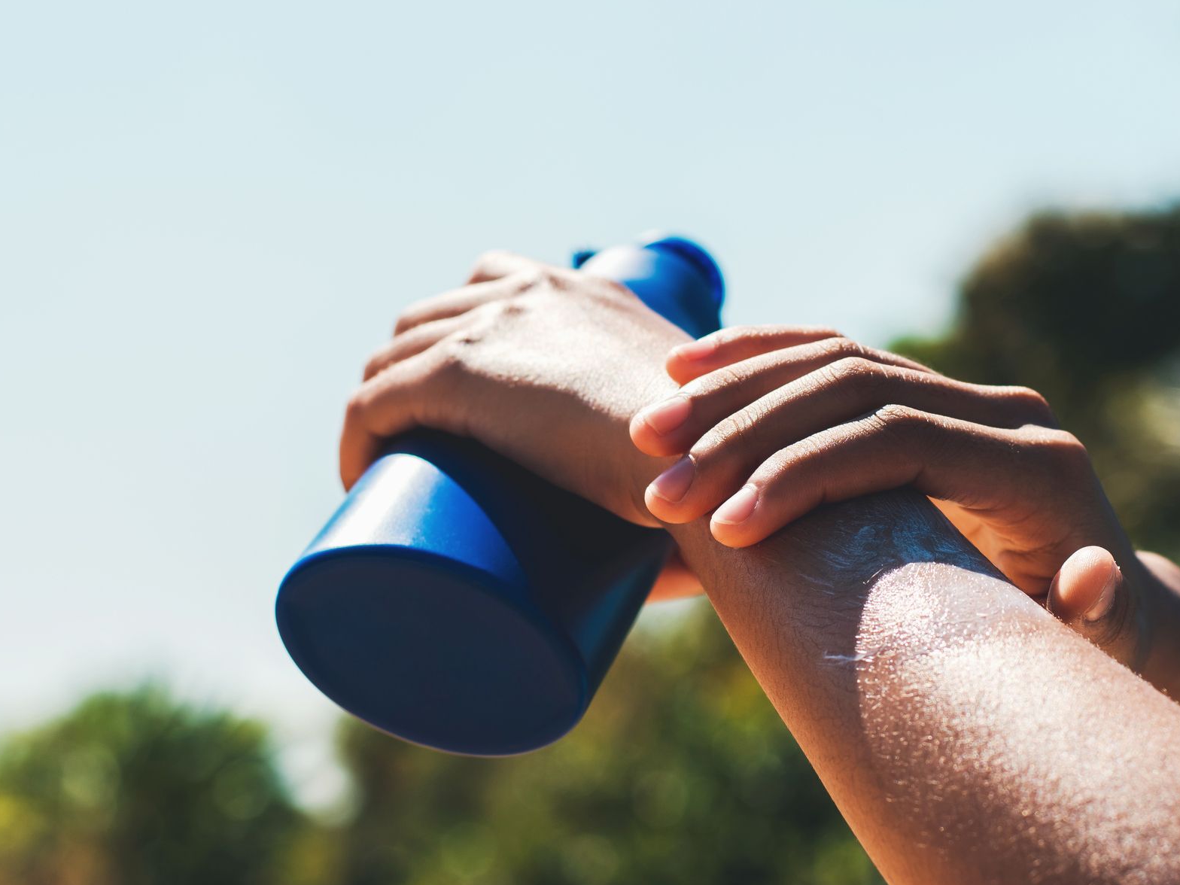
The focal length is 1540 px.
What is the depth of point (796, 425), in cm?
36.9
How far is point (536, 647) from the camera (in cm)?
41.2
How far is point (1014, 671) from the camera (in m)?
0.31
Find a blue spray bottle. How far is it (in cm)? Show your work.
Position in the image: (482, 572)
Endpoints: (368, 720), (717, 270)
Size in pixels = sqrt((717 - 368)**2 + (720 - 270)**2) = 569 px
True size ~ 15.5 cm
Distance = focal length * true size / size in pixels = 1540 * 15.5 / 569 = 42.0 cm
